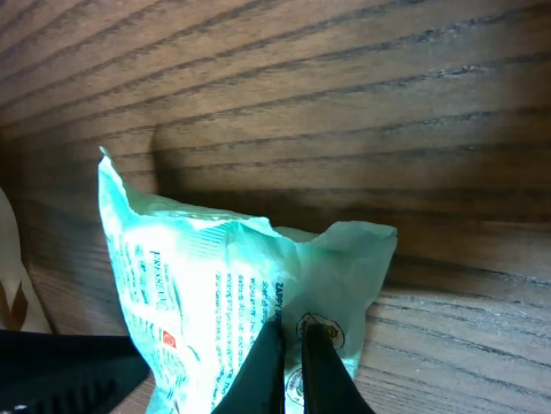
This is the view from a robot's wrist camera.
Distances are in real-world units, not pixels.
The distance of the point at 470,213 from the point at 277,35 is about 6 cm.
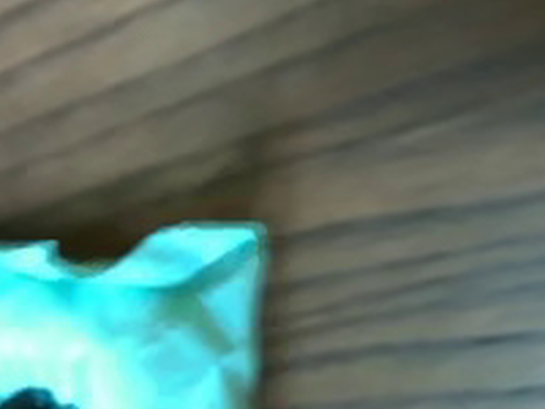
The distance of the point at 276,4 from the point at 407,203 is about 4 cm.
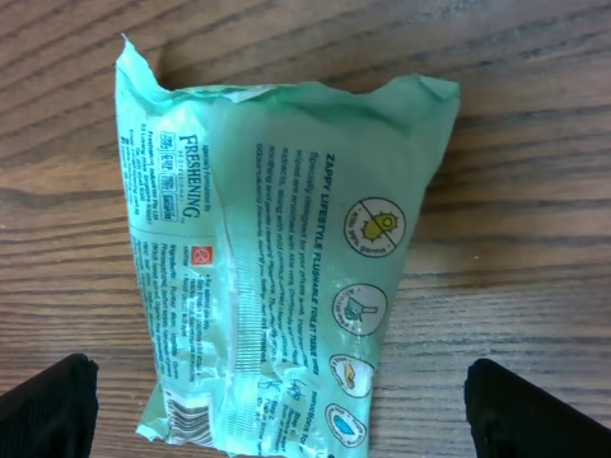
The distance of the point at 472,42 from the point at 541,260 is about 6 cm.
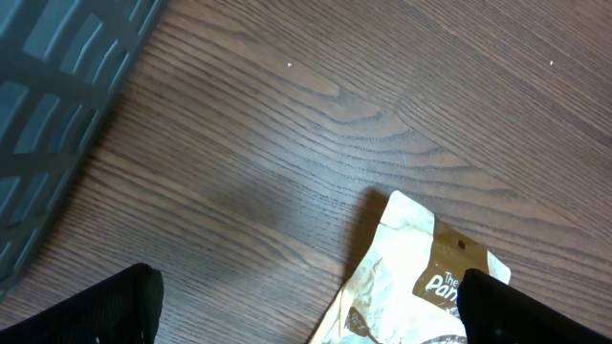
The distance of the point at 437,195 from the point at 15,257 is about 29 cm.
